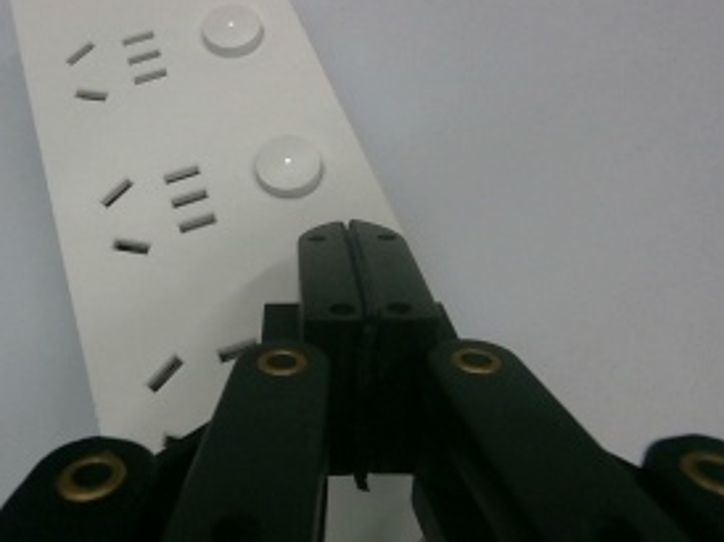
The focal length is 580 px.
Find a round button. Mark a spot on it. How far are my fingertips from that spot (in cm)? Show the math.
Where the fingertips would meet: at (332, 276), depth: about 10.8 cm
Round button: at (291, 167), depth: about 12.3 cm
Ahead = object depth - fingertip depth = 12.3 - 10.8 = 1.5 cm
Right of the fingertips: about -0.8 cm
Down from the fingertips: about -2.4 cm
Straight-line distance = sqrt(ahead^2 + right^2 + down^2) = sqrt(1.5^2 + (-0.8)^2 + (-2.4)^2) = 2.9 cm
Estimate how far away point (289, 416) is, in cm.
6.7
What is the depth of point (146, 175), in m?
0.126
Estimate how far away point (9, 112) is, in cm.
17.1
